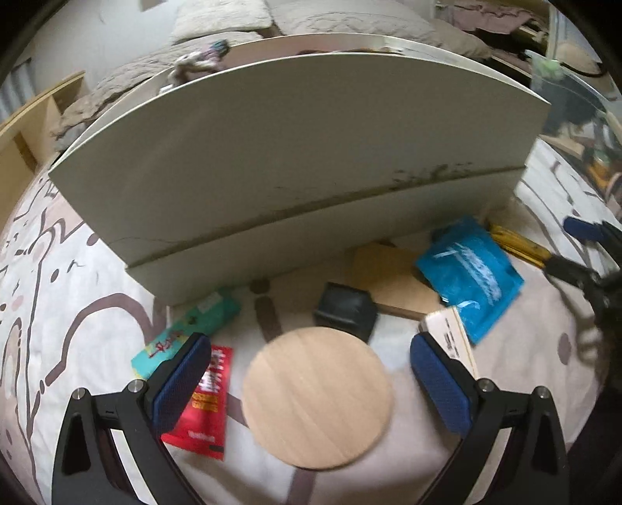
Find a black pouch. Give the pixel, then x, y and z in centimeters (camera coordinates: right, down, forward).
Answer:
(346, 315), at (1.7, 2.2, 10.6)

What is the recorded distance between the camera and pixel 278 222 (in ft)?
0.358

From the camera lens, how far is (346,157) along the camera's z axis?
92mm

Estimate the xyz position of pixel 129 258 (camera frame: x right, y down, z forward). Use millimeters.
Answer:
(-93, -4, 98)

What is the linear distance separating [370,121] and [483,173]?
0.103 metres

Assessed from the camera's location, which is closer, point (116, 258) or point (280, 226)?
point (280, 226)

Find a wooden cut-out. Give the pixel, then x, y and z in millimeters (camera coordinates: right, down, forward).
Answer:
(389, 276), at (46, 6, 132)

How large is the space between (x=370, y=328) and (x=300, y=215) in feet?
0.219

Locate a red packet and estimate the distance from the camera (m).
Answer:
(208, 400), 0.103 m

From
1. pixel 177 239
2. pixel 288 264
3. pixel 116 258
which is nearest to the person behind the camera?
pixel 177 239

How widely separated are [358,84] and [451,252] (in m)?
0.107

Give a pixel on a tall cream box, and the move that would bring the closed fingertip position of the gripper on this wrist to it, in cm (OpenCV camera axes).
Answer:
[296,155], offset (-0.5, -7.7, -4.5)

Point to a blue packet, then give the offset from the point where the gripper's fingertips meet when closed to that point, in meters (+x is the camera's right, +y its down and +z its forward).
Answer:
(470,272), offset (0.095, -0.031, -0.014)

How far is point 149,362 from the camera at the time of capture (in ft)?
0.352

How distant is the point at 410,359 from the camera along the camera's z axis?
4.26 inches

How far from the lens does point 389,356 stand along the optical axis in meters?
0.111

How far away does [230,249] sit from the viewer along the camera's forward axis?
11.6 cm

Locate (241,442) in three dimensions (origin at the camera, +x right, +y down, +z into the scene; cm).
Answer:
(-3.3, 8.7, 9.1)

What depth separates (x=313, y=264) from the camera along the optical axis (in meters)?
0.146

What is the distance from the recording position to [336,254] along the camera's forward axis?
146 millimetres

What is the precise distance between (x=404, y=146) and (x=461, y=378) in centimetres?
10.0

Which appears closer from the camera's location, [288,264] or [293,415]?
[293,415]

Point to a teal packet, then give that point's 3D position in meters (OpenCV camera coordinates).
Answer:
(187, 326), at (-0.070, 0.035, 0.122)
